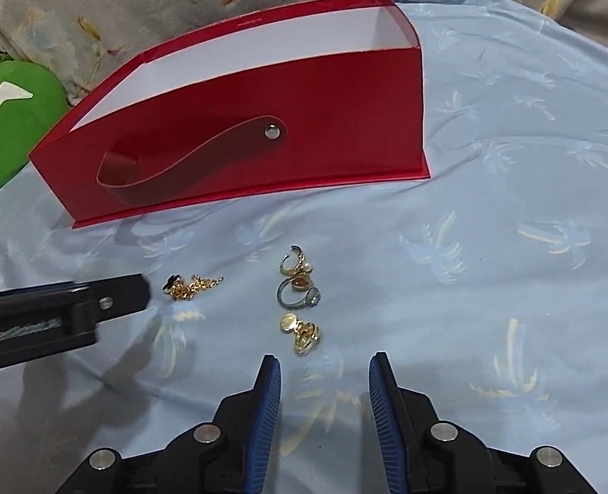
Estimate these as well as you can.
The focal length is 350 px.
Between the surface at (372, 19) and the surface at (582, 192), the one more in the foreground is the surface at (582, 192).
Between the surface at (55, 345) and the surface at (65, 120), the one more in the foreground is the surface at (55, 345).
Between the surface at (237, 299) and the surface at (86, 216), the one more in the foreground is the surface at (237, 299).
From where the picture was taken, the surface at (103, 273) is about 24.1 cm away.
